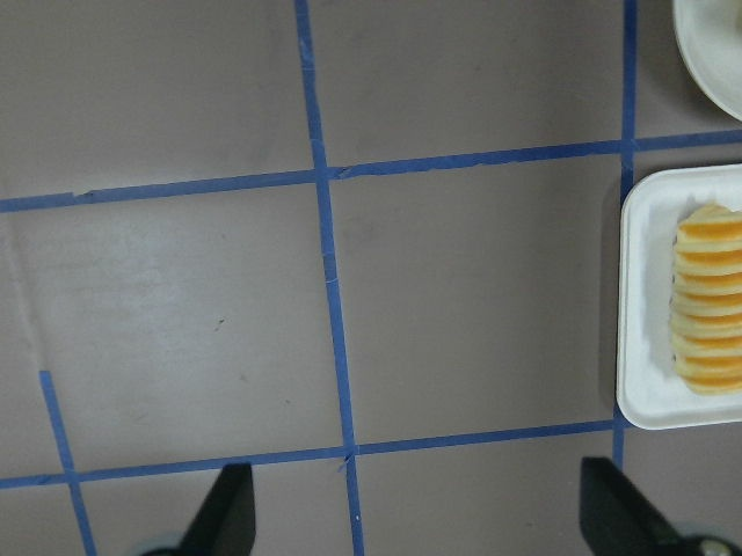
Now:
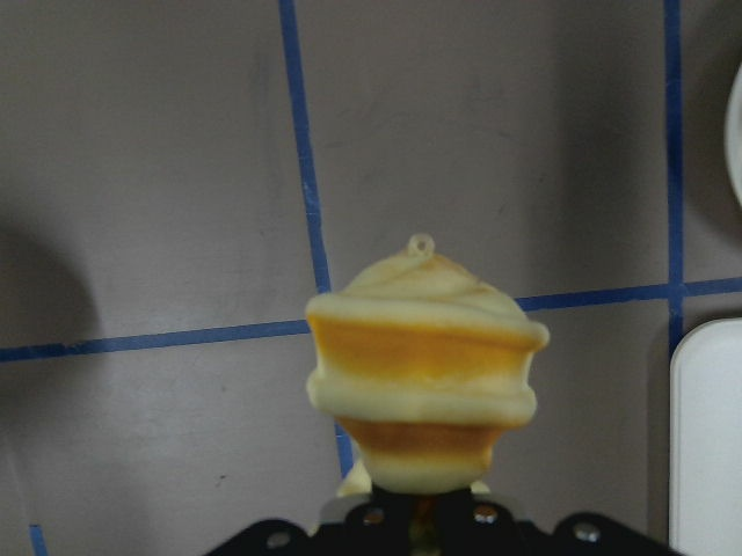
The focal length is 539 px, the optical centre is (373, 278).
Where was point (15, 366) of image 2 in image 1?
[26, 215]
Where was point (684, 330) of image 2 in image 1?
[634, 182]
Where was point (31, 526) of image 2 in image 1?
[41, 372]
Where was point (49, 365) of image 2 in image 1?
[59, 213]
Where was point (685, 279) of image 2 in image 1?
[636, 135]
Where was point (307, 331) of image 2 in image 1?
[302, 182]
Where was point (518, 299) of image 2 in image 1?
[489, 152]
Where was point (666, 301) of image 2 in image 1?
[619, 156]
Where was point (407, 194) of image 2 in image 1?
[393, 51]
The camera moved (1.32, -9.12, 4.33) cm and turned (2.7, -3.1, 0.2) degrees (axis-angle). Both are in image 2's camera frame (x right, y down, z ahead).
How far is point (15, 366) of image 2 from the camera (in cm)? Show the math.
Same point in image 1: (26, 215)
Lens distortion: small
Corrected for the turn = (26, 215) rotated by (-2.7, 3.1, -0.2) degrees = (67, 243)
Parallax in y = 243 - 366 = -123 px
Pixels from centre = 243 - 278 = -35 px
Depth = (focal length · move down - pixels from centre · move ahead) / parallax = (539 · (-9.12) - (-35) · 4.33) / (-123) = (-4915.68 - (-151.55)) / (-123) = -4764.13 / (-123) = 38.7 cm
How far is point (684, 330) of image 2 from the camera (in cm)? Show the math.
Same point in image 1: (634, 182)
Lens distortion: small
Corrected for the turn = (634, 182) rotated by (-2.7, 3.1, -0.2) degrees = (669, 205)
Parallax in y = 205 - 330 = -125 px
Pixels from centre = 205 - 278 = -73 px
Depth = (focal length · move down - pixels from centre · move ahead) / parallax = (539 · (-9.12) - (-73) · 4.33) / (-125) = (-4915.68 - (-316.09)) / (-125) = -4599.59 / (-125) = 36.8 cm
